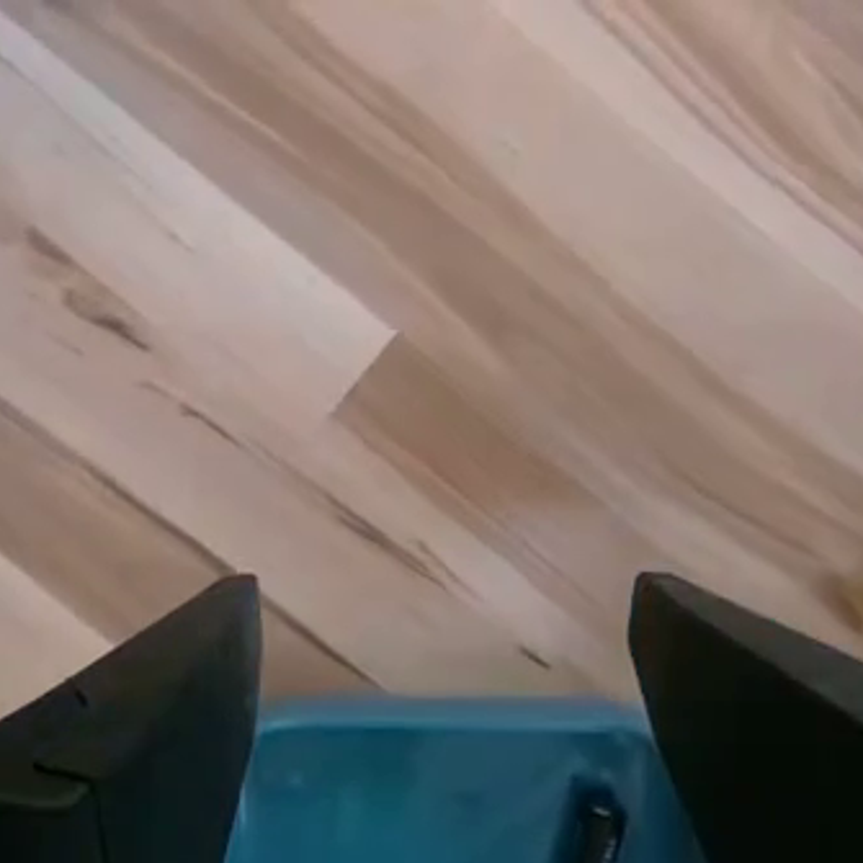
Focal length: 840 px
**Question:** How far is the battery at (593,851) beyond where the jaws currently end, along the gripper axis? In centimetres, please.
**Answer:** approximately 9.7 centimeters

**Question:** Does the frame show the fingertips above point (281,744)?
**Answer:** yes

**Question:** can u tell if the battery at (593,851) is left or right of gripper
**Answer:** right

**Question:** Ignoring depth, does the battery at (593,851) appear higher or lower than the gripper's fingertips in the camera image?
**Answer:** lower

